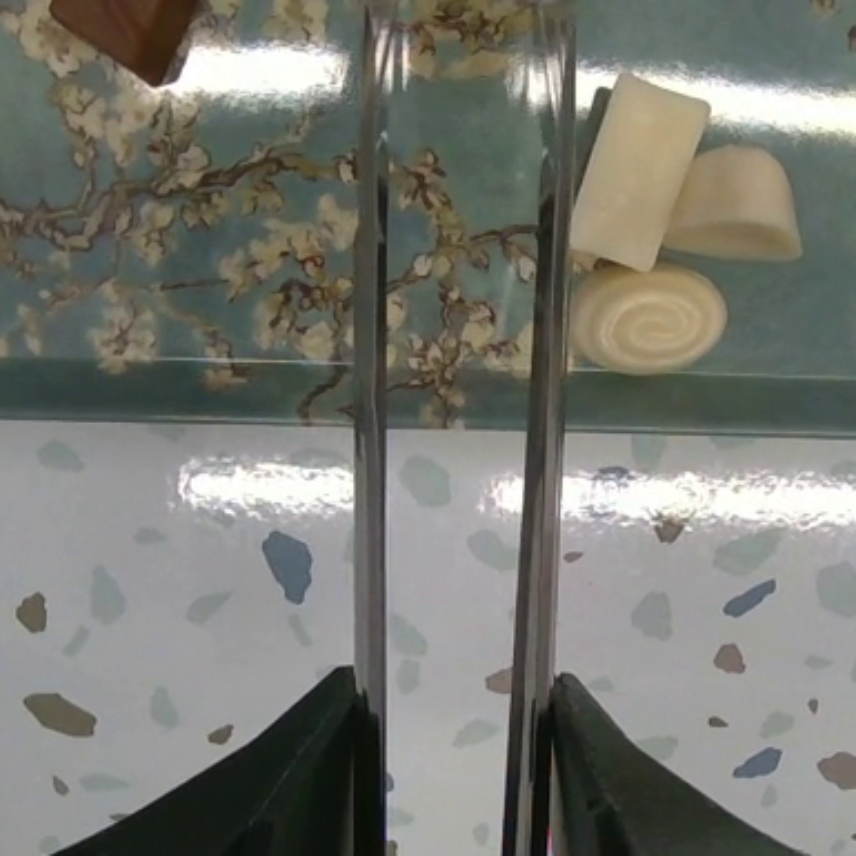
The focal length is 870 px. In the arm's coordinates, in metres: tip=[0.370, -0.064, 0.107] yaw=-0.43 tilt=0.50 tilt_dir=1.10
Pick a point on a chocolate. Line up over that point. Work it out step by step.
Chocolate: pixel (121, 38)
Where the gripper would land: (461, 516)
Offset right in the picture ~ -0.067 m
Offset up in the picture ~ 0.109 m
Picture right, in the arm's axes = (cos(yaw), sin(yaw)) = (cos(-0.43), sin(-0.43)) = (0.909, -0.417)
Picture up, in the arm's axes = (-sin(yaw), cos(yaw)) = (0.417, 0.909)
Move = offset right * picture right + offset up * picture up = -0.067 * (0.909, -0.417) + 0.109 * (0.417, 0.909) = (-0.015, 0.127) m
New position = tip + move = (0.370, -0.064) + (-0.015, 0.127) = (0.355, 0.063) m
Distance to move = sqrt((-0.015)**2 + 0.127**2) = 0.128 m
Lined up before moving (within 0.02 m)? 0.128 >= 0.02, so no
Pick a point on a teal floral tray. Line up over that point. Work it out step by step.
Teal floral tray: pixel (23, 232)
Where the gripper would land: (461, 516)
Offset right in the picture ~ -0.100 m
Offset up in the picture ~ 0.073 m
Picture right, in the arm's axes = (cos(yaw), sin(yaw)) = (cos(-0.43), sin(-0.43)) = (0.909, -0.417)
Picture up, in the arm's axes = (-sin(yaw), cos(yaw)) = (0.417, 0.909)
Move = offset right * picture right + offset up * picture up = -0.100 * (0.909, -0.417) + 0.073 * (0.417, 0.909) = (-0.060, 0.108) m
New position = tip + move = (0.370, -0.064) + (-0.060, 0.108) = (0.310, 0.044) m
Distance to move = sqrt((-0.060)**2 + 0.108**2) = 0.124 m
Lined up before moving (within 0.02 m)? 0.124 >= 0.02, so no
